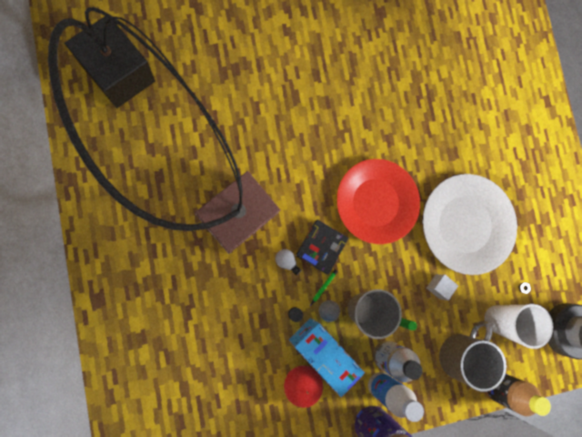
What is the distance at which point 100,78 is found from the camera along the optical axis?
721mm

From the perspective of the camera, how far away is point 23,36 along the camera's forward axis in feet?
2.444

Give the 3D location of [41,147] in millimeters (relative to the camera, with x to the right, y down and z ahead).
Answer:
(-434, -124, 741)

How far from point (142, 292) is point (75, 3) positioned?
0.566 m

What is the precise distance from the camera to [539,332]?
2.598ft

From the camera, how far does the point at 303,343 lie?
73.4cm

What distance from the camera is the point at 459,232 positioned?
0.876 metres

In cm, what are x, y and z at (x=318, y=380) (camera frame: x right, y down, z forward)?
(4.9, 28.5, 75.2)

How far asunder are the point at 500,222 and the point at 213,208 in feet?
1.935

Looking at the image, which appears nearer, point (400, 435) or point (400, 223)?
point (400, 435)

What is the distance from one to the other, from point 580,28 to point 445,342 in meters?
1.606

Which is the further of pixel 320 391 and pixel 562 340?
pixel 562 340

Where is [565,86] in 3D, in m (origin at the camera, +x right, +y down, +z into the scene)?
(0.615, -0.295, 0.955)

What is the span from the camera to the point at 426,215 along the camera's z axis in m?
0.851

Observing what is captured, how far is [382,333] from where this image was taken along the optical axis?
75.4cm

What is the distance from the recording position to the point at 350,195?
84.6 cm

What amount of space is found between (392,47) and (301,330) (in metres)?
0.611

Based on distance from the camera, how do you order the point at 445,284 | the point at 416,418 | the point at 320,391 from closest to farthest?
the point at 416,418 < the point at 320,391 < the point at 445,284

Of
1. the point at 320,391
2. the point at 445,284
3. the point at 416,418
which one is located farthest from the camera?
the point at 445,284

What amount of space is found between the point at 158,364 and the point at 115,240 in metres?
0.237

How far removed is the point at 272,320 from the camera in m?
0.805

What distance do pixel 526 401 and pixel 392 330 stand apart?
266 millimetres
